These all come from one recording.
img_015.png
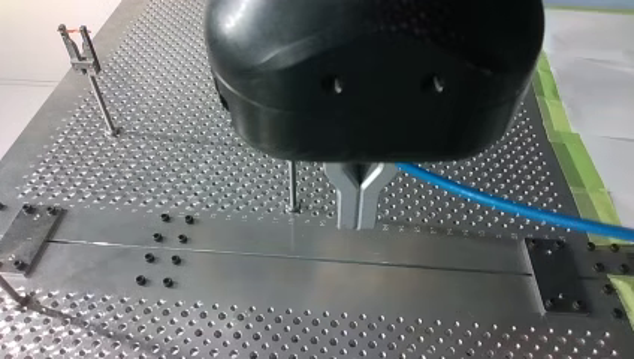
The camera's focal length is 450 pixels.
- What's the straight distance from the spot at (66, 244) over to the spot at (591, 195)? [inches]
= 26.9
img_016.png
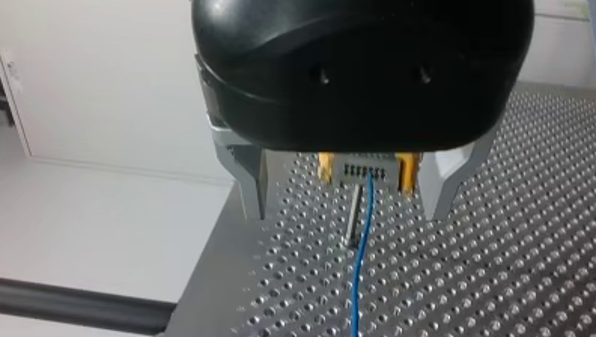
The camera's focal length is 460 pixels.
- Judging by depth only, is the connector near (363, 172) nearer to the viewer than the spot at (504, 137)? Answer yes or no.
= Yes
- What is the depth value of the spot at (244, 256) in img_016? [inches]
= 16.2
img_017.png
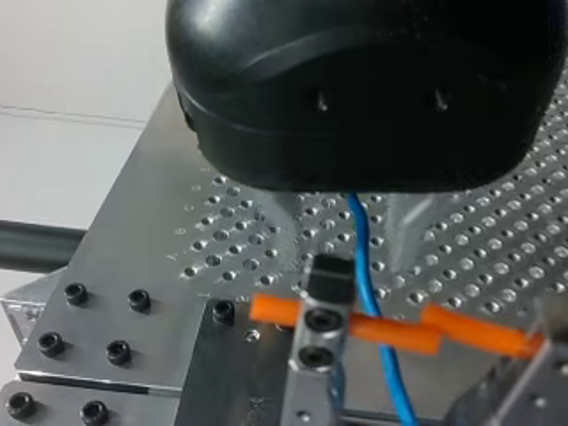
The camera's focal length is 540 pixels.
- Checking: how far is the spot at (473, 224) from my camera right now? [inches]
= 13.0
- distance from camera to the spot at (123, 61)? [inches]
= 58.4
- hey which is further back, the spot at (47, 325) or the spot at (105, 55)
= spot at (105, 55)
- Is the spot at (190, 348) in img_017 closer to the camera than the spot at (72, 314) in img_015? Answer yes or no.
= Yes
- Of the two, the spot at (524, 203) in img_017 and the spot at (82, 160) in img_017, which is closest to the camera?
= spot at (524, 203) in img_017
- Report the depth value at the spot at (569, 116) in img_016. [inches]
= 28.7
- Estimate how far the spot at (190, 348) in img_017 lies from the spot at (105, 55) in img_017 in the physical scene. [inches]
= 54.7
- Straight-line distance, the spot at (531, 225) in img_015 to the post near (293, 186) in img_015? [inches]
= 12.2
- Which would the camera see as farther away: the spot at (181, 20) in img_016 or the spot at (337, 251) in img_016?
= spot at (181, 20) in img_016
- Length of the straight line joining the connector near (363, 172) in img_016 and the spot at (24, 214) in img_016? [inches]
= 58.8
